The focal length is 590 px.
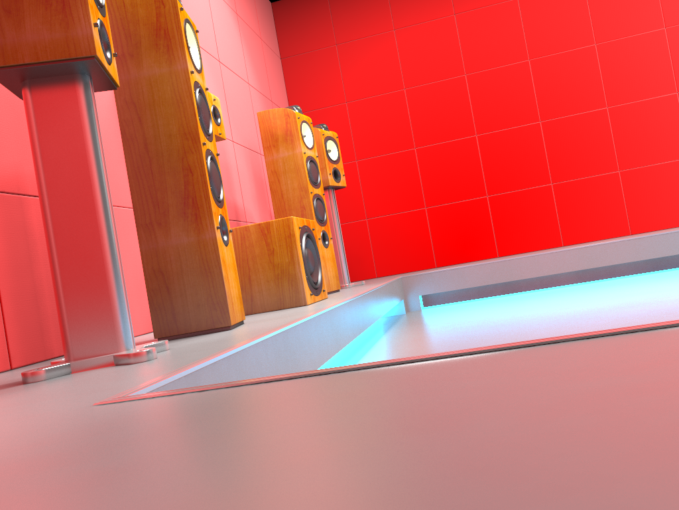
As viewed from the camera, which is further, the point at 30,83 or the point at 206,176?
the point at 206,176

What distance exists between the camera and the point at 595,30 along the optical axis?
179 inches

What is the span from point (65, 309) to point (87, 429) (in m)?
0.74

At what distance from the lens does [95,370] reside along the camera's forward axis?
1188 millimetres

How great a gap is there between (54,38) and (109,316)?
0.59m

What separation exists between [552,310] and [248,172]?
79.4 inches

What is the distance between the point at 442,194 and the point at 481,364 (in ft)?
14.2

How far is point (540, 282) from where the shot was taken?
13.4ft

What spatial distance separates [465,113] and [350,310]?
302cm

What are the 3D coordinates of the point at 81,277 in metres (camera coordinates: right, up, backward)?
(-0.56, -0.05, -1.27)

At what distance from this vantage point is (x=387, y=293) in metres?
3.30

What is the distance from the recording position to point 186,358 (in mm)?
1127

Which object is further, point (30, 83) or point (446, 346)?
point (446, 346)

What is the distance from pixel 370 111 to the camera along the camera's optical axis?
4.92m

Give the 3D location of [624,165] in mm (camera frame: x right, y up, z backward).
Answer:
(2192, 690, -4515)

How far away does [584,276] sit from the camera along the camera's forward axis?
4.02m

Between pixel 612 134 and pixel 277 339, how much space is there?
4034 millimetres

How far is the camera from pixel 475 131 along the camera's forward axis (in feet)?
15.6

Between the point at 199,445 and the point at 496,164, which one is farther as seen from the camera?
the point at 496,164

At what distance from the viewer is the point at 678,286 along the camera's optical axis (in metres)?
2.92

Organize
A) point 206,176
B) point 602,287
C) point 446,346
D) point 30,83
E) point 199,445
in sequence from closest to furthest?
point 199,445 → point 30,83 → point 206,176 → point 446,346 → point 602,287

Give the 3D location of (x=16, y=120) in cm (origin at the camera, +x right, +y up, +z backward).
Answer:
(-99, 41, -180)

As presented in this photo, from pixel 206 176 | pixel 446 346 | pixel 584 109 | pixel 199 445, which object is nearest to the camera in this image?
pixel 199 445
